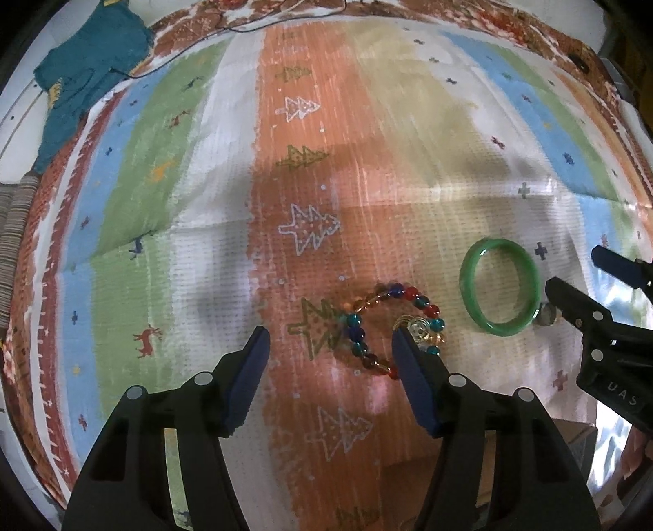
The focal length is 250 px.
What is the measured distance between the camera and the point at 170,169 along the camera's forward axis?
0.624ft

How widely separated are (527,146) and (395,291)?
0.757 ft

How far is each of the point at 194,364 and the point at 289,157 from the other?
17.1 centimetres

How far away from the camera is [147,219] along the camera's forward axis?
0.175 meters

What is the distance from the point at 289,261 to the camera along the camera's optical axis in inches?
6.42

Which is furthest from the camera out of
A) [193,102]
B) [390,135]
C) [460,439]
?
[193,102]

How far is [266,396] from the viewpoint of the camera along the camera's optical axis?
0.135 metres

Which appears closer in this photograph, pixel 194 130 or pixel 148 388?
pixel 148 388

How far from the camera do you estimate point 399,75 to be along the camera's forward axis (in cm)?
21.7

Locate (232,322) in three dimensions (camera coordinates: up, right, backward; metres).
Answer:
(-0.034, -0.063, -0.150)

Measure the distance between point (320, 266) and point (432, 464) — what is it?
16.1cm

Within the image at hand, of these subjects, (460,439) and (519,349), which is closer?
(460,439)

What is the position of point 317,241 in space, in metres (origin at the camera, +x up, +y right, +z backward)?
(0.019, -0.009, -0.168)

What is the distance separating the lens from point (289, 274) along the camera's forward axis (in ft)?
0.526

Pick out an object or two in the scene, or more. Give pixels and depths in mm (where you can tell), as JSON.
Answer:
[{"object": "beaded bracelet", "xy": [391, 326]}, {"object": "striped bedspread", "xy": [203, 163], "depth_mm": 189}]

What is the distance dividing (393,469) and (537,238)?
8.33 inches

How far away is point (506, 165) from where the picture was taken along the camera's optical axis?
176 mm

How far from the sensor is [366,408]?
13.6 cm
